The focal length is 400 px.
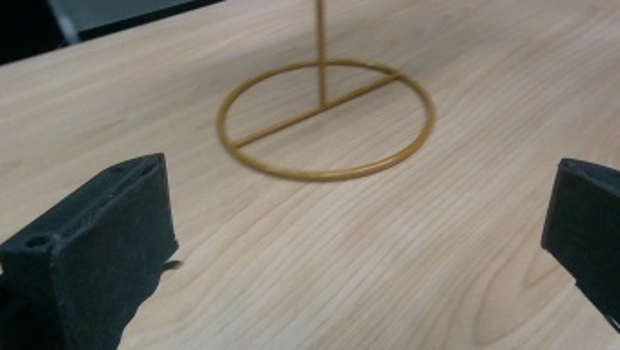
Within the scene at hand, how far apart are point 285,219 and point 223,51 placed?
0.241m

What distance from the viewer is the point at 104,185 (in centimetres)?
7.3

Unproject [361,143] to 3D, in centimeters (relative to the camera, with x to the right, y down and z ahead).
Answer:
(3.5, -2.1, 26.3)

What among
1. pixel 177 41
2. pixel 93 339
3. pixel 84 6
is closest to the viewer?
pixel 93 339

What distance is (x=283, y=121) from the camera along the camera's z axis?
287mm

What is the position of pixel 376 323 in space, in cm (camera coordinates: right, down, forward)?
(2.8, 6.3, 16.9)

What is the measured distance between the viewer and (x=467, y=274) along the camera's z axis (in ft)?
0.601

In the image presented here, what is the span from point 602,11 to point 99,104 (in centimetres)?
51.0

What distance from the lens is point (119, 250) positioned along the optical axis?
0.233ft

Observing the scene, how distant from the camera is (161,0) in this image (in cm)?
160.7

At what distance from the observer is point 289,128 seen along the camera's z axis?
284mm

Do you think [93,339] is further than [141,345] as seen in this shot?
No

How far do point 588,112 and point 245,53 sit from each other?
0.295 metres

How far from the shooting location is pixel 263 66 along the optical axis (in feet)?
1.187

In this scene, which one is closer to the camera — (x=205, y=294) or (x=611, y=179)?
(x=611, y=179)

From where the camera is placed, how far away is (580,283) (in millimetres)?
81

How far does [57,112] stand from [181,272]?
0.218m

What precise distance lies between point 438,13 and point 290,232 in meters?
0.345

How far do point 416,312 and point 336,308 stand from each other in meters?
0.035

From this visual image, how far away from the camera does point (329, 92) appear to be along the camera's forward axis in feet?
1.040

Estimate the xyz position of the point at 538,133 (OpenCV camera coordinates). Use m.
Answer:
(0.153, -0.027, 0.258)

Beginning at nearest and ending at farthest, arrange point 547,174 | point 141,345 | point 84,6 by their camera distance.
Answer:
point 141,345 < point 547,174 < point 84,6
